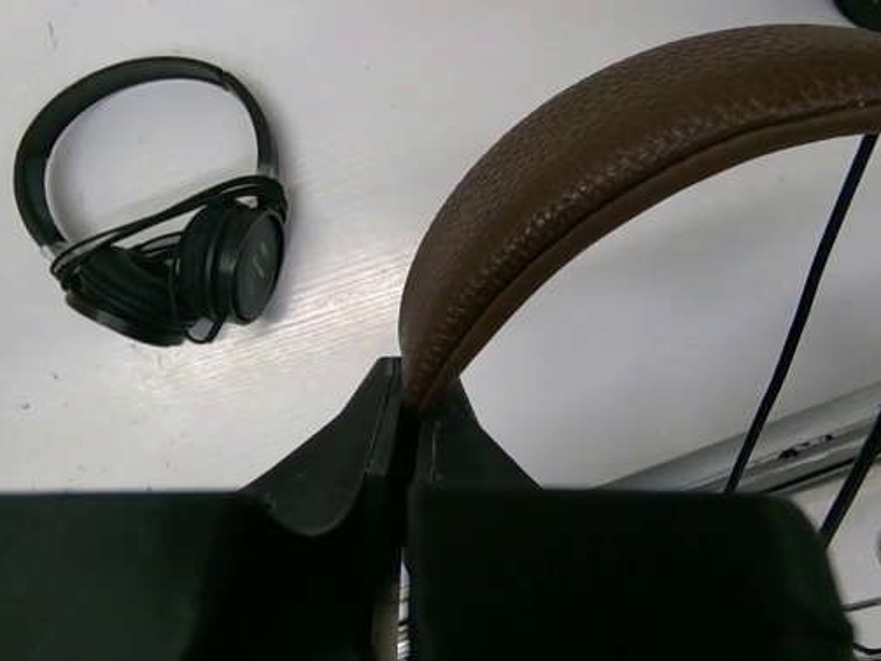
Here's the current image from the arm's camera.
Assess: is the small all-black headphone near <169, 290> narrow enough for a finger spread of 3 inches? True or false? false
quick one: does the small all-black headphone near <169, 290> move right or left to get to the brown headband near <689, 109>? right
Is the brown headband near <689, 109> farther from the camera or closer to it than the small all-black headphone near <169, 290>? closer
In the image, to move the small all-black headphone near <169, 290> to the brown headband near <689, 109>, is the direction down or up? up
